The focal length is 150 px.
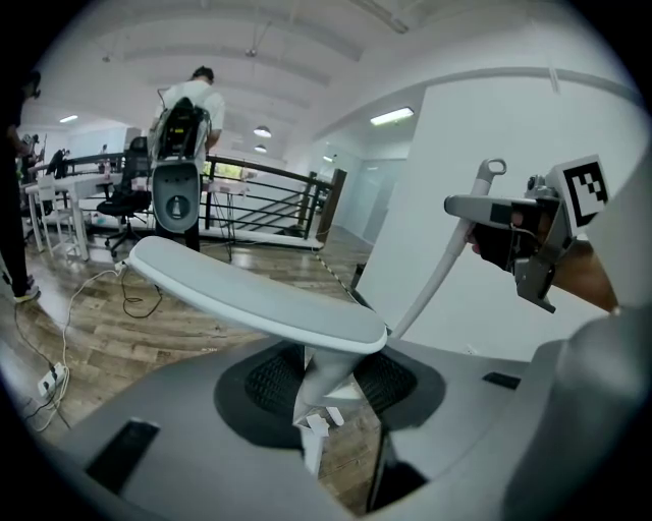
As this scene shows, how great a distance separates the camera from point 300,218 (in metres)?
2.332

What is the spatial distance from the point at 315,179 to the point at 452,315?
2110mm

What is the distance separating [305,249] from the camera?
2.301m

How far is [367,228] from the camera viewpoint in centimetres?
424.2

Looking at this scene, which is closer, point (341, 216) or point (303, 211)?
point (303, 211)

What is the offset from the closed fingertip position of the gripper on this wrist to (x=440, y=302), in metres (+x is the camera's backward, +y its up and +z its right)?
(-0.677, -0.213, 0.673)

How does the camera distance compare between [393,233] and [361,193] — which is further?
[361,193]

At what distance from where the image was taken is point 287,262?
1797 millimetres

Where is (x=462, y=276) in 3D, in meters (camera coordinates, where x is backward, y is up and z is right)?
(-0.696, -0.099, 0.750)

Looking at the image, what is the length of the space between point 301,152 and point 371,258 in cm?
467.7

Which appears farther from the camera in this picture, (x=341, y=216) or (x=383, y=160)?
(x=341, y=216)

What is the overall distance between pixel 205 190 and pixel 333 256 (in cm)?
183.1

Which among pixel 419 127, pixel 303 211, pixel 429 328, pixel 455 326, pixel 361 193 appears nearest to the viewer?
pixel 455 326

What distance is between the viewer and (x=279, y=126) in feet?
13.318

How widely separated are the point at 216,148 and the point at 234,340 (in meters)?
5.781

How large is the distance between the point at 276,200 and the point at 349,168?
3528 mm

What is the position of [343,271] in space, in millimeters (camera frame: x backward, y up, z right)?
(-2013, -166, 216)

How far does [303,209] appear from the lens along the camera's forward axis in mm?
2309

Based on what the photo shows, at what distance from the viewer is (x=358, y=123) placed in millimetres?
3222

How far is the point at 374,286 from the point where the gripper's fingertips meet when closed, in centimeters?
124.9

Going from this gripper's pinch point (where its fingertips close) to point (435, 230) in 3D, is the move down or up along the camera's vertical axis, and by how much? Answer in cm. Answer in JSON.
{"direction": "up", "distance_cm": 23.4}

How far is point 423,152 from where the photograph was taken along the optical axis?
0.915 m

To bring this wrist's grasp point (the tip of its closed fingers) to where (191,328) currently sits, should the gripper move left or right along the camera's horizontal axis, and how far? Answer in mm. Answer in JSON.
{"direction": "left", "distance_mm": 814}

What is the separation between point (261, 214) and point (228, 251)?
77.2 centimetres

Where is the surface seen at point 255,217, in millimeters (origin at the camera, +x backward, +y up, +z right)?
(-2063, 599, -1042)

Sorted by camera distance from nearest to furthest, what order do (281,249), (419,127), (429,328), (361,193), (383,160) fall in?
(429,328) < (419,127) < (281,249) < (383,160) < (361,193)

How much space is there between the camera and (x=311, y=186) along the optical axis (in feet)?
7.110
